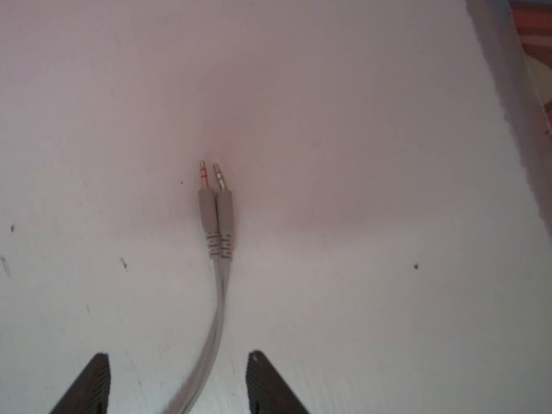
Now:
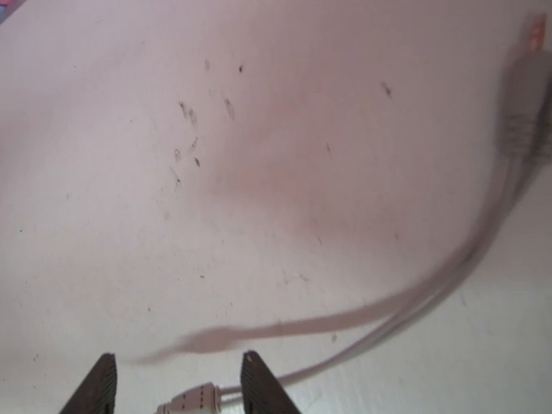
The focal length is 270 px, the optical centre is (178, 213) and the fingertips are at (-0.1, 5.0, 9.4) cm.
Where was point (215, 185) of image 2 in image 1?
out of view
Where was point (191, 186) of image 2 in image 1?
out of view
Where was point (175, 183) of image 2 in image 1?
out of view
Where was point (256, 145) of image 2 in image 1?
[31, 303]
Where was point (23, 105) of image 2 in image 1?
out of view
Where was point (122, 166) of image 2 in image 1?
out of view
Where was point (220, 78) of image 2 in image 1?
out of view
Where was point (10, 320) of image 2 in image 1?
out of view
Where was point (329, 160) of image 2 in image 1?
[89, 319]
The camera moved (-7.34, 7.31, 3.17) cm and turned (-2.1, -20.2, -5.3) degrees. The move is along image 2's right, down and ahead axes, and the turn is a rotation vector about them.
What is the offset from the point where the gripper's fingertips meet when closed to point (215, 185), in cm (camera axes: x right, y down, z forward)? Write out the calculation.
Same point in image 1: out of view, so can't triangulate
Depth: about 16.1 cm
Right of the camera = (x - centre x) * depth / focal length = (215 - 178) * 16.1 / 270 = 2.2 cm
Down from the camera = (y - centre y) * depth / focal length = (185 - 213) * 16.1 / 270 = -1.7 cm
From the fingertips = (right, down, depth) - fingertips = (2.2, -1.7, 16.1) - (-0.1, 5.0, 9.4) = (2.3, -6.7, 6.7) cm
If I closed now, would that point be between the fingertips? no
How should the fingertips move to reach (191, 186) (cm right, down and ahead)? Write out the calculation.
Same point in image 1: out of view, so can't triangulate
Depth: about 16.8 cm
Right of the camera = (x - centre x) * depth / focal length = (191 - 178) * 16.8 / 270 = 0.8 cm
Down from the camera = (y - centre y) * depth / focal length = (186 - 213) * 16.8 / 270 = -1.7 cm
From the fingertips = (right, down, depth) - fingertips = (0.8, -1.7, 16.8) - (-0.1, 5.0, 9.4) = (0.9, -6.7, 7.4) cm
If I closed now, would that point be between the fingertips? no
